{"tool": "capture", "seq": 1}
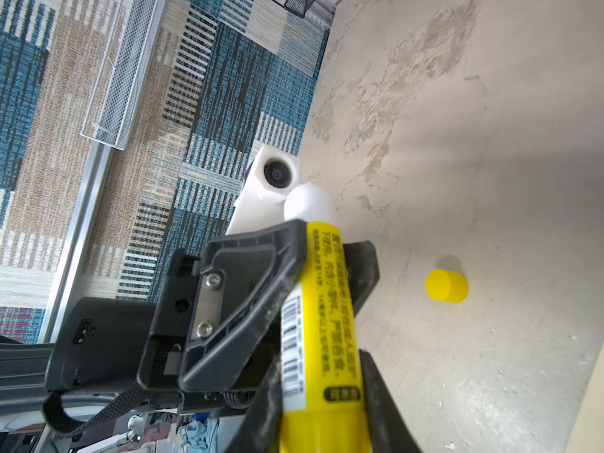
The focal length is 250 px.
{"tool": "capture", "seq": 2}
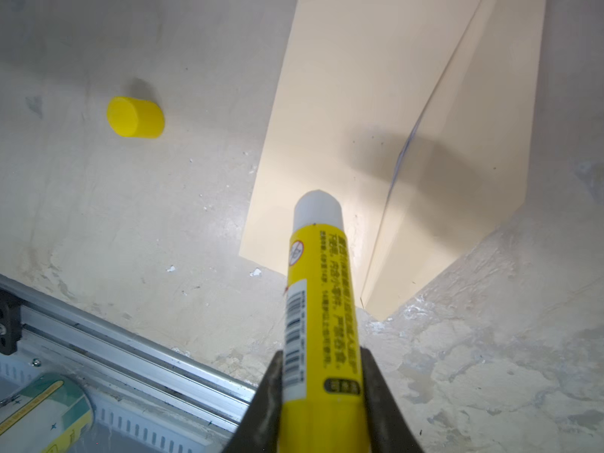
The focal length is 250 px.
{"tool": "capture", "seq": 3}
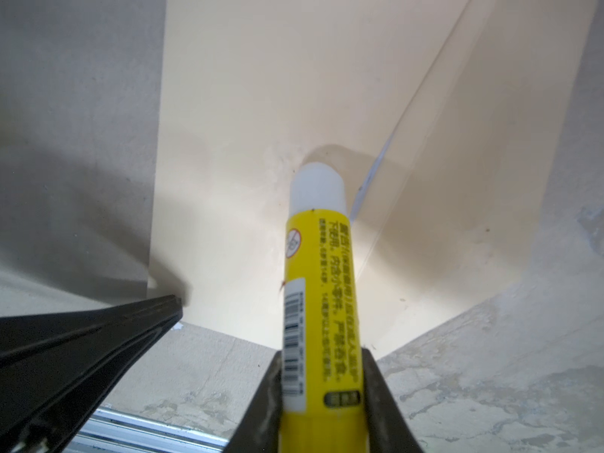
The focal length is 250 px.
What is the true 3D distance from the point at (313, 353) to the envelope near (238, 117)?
91 mm

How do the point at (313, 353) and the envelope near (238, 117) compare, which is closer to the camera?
the point at (313, 353)

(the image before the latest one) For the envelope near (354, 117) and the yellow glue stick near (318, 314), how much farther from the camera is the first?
87 mm

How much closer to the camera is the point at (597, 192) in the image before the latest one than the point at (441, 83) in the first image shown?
137 mm

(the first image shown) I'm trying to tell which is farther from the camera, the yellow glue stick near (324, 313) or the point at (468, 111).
the point at (468, 111)

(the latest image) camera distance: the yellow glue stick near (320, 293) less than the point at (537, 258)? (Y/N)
Y

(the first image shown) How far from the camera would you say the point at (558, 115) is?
172 mm

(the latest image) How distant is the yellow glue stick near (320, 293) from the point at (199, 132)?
85 mm

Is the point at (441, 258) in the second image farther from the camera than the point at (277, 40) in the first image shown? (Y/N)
N

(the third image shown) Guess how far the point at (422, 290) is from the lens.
135 mm

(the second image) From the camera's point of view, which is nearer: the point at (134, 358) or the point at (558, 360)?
the point at (558, 360)

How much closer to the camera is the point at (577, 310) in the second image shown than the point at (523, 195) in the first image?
24 mm

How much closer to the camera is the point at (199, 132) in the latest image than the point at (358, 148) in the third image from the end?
290 mm

